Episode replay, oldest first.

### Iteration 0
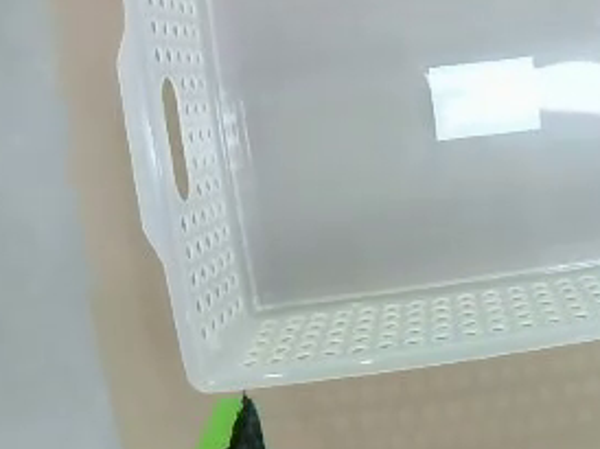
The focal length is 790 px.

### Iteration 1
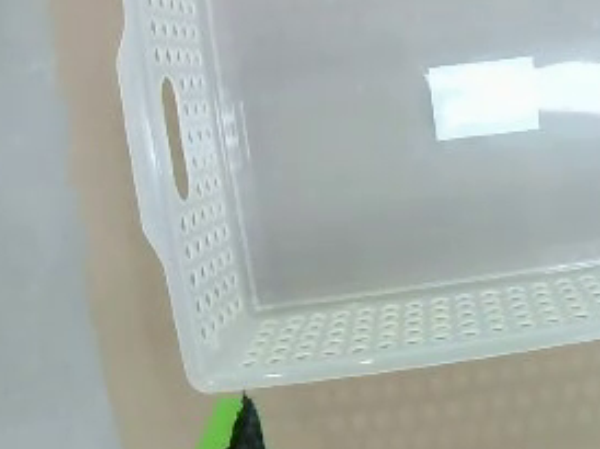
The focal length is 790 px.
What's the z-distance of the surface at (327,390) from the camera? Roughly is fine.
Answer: ~16 inches
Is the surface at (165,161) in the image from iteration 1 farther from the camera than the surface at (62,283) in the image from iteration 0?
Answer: no
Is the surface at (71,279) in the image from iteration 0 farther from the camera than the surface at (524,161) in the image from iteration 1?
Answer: yes
